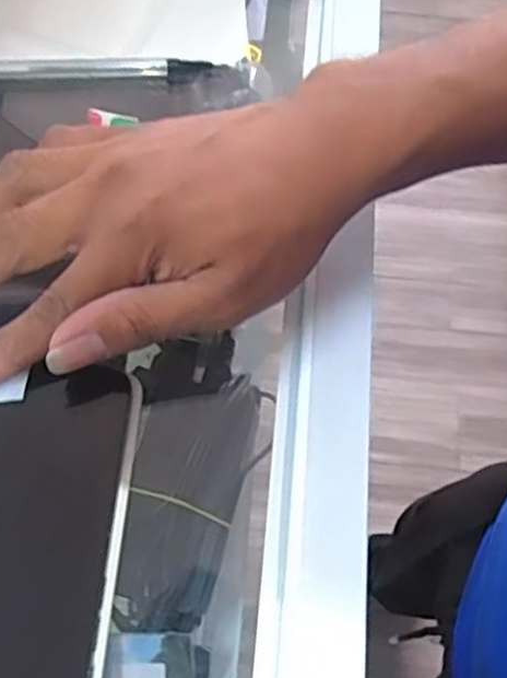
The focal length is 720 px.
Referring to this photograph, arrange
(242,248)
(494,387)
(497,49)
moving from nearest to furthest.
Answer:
(242,248) < (497,49) < (494,387)

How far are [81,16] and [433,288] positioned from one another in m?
1.262

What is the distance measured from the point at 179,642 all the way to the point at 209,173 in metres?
0.325

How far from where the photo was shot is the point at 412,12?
1.833 m

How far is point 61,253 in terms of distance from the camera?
0.279 m

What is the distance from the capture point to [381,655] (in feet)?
2.229

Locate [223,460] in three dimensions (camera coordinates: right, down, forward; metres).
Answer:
(-0.021, 0.086, 0.506)

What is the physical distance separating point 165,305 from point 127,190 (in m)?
0.043

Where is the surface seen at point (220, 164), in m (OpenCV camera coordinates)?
(-0.012, -0.064, 0.268)

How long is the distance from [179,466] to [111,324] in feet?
0.830

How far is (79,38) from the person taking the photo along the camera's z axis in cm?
36.7

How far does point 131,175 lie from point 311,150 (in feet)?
0.222

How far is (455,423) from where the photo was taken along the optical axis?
4.759 feet

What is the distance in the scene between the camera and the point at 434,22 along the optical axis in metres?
1.830

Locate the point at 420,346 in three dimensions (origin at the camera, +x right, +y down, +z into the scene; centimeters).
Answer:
(34.3, 1.5, 151.3)

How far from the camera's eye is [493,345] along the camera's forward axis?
60.43 inches

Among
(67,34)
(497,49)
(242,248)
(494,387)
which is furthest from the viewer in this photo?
(494,387)

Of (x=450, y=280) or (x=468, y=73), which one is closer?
(x=468, y=73)

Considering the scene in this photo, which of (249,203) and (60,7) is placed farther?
(60,7)

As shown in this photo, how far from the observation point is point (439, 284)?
154.9cm

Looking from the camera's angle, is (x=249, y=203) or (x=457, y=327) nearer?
(x=249, y=203)

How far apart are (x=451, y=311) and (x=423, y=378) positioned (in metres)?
0.172

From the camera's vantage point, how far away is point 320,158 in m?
0.273
